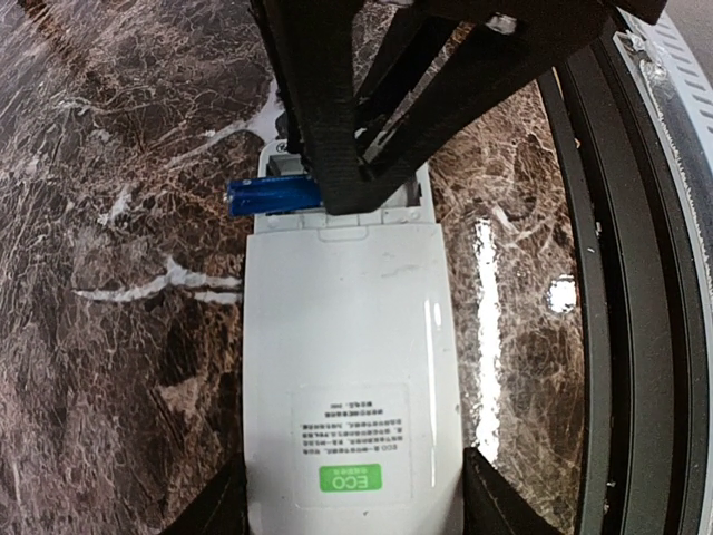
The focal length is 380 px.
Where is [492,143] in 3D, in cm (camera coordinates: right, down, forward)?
(5.3, -4.6, 12.8)

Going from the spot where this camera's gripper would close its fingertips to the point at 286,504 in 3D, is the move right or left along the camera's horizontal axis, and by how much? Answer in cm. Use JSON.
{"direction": "left", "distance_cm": 1.7}

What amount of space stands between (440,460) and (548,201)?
9.2cm

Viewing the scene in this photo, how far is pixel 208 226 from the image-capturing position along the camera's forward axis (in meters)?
0.125

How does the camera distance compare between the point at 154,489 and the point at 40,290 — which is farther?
the point at 40,290

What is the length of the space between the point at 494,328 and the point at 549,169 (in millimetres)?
63

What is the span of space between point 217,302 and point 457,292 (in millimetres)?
74

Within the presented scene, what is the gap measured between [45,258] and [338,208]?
0.130 m

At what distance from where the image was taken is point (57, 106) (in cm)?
16.0

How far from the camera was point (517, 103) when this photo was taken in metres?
0.134

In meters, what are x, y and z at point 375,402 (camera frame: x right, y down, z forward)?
(0.007, 0.032, 0.087)

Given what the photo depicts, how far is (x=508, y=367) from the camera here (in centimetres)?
10.3

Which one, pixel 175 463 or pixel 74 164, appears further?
pixel 74 164

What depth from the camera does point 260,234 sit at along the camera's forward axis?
104mm

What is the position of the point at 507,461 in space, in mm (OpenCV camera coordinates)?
(46, 56, 94)

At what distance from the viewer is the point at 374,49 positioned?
14.7cm

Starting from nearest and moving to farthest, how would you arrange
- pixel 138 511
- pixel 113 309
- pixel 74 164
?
pixel 138 511 → pixel 113 309 → pixel 74 164

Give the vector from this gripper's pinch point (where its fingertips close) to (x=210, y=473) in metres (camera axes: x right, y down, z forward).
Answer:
(-0.044, 0.008, 0.007)

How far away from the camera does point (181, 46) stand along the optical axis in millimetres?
162

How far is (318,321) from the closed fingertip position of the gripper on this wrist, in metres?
0.042

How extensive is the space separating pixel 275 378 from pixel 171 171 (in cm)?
9.4

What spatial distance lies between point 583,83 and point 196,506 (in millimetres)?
205

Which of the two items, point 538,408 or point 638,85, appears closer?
point 538,408

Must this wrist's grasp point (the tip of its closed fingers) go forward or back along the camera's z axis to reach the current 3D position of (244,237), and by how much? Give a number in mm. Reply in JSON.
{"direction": "forward", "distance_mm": 30}

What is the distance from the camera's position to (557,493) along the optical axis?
0.293 ft

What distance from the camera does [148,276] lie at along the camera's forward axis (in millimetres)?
121

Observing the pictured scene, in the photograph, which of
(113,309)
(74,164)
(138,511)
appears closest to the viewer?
(138,511)
